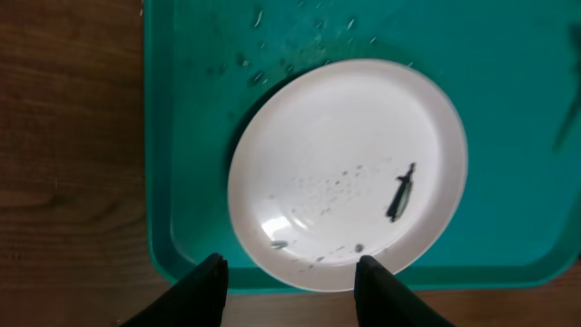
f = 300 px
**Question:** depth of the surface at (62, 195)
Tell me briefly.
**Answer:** Roughly 20.4 centimeters.

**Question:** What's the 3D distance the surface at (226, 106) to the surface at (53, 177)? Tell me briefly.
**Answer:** I'd say 12.8 centimeters.

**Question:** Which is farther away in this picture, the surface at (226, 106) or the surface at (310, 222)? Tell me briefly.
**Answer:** The surface at (310, 222).

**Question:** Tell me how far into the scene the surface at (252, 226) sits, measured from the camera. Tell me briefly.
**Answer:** 22.7 centimeters or so.

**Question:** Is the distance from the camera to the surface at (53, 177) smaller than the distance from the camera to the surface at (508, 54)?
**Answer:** Yes.

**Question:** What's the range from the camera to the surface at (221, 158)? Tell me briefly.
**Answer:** About 21.7 centimeters.

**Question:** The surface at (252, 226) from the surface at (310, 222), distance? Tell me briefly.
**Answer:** Close to 4.7 centimeters.

